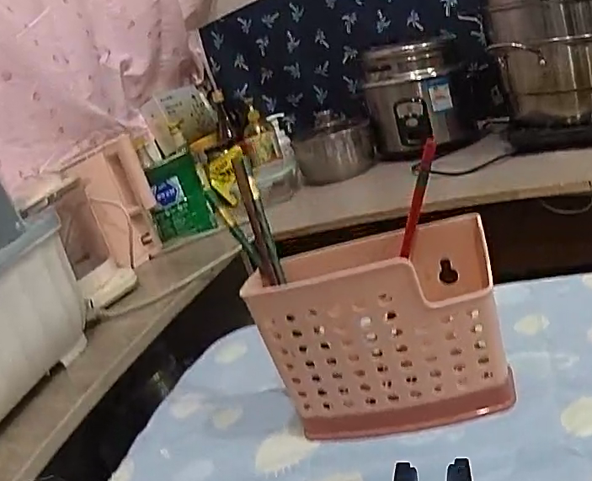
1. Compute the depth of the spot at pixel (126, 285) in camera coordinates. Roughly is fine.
84 cm
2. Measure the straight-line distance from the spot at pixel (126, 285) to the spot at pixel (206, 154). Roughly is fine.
56 cm
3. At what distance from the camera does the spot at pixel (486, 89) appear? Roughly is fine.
130 cm
